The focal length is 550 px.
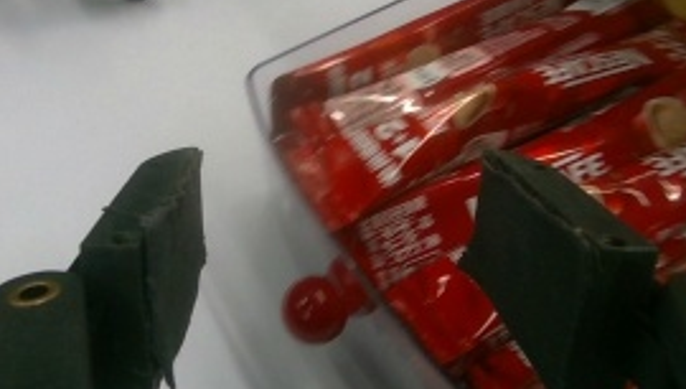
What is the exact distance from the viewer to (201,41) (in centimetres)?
25.3

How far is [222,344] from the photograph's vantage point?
16.7 centimetres

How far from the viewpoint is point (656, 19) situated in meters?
0.20

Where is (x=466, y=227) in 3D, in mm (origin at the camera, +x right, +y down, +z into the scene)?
(31, 8, 147)

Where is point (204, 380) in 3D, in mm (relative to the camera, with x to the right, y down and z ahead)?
(-40, 53, 160)

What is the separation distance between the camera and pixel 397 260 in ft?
0.47

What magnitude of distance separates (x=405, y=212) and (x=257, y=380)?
66mm

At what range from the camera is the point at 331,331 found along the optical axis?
0.468 ft

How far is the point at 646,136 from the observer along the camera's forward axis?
6.16 inches

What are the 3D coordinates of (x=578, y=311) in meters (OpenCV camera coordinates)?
(0.029, 0.015, 0.074)

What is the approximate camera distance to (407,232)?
0.477 ft

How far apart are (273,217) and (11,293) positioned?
0.450 ft

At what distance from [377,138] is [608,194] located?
0.06 meters

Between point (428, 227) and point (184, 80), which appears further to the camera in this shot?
point (184, 80)

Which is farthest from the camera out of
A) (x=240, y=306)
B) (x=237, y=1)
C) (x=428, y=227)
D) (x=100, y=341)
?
(x=237, y=1)

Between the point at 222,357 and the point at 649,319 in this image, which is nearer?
the point at 649,319

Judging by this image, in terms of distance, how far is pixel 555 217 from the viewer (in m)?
0.08

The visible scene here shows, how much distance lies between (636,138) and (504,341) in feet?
0.23

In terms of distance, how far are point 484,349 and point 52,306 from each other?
0.10 m

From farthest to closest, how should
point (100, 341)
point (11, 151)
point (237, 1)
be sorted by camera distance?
point (237, 1) → point (11, 151) → point (100, 341)

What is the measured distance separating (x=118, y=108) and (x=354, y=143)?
0.12 metres

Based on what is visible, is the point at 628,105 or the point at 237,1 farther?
the point at 237,1

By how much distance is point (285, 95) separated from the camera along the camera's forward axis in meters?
0.15
